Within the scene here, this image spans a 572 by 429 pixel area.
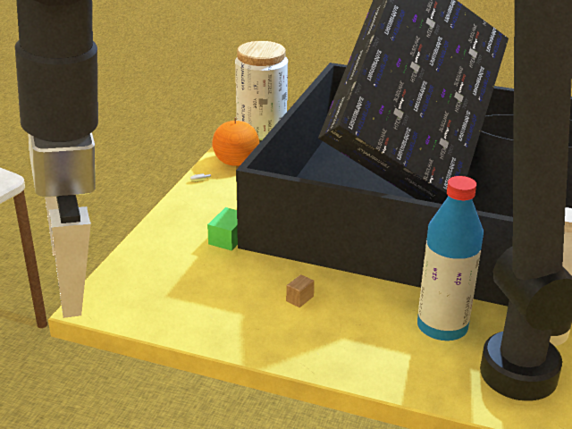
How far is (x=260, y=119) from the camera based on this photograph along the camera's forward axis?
4.529 ft

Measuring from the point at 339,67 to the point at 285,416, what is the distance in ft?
3.247

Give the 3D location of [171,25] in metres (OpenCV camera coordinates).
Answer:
(-0.613, -1.009, 4.466)

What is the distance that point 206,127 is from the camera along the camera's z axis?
11.174ft

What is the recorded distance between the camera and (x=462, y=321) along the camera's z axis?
96.0cm

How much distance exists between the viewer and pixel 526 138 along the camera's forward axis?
2.426 ft

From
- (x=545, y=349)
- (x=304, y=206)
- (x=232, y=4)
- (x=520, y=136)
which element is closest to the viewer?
(x=520, y=136)

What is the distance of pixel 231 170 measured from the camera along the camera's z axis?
131.6 cm

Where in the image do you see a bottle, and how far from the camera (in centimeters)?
(450, 264), 91.4 centimeters

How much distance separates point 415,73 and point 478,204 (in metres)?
0.199

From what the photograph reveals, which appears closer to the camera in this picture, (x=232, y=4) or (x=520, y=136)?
(x=520, y=136)

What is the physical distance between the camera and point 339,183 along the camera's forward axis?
1277mm

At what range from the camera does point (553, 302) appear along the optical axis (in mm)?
824

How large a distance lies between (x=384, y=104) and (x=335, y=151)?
33.3 centimetres

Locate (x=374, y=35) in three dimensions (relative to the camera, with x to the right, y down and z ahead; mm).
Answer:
(112, -226, 1057)

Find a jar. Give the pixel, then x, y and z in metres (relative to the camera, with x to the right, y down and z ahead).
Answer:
(261, 85), at (-0.040, -0.208, 1.349)

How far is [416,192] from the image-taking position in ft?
3.531

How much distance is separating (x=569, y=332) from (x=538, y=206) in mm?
277

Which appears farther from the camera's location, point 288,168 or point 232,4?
point 232,4
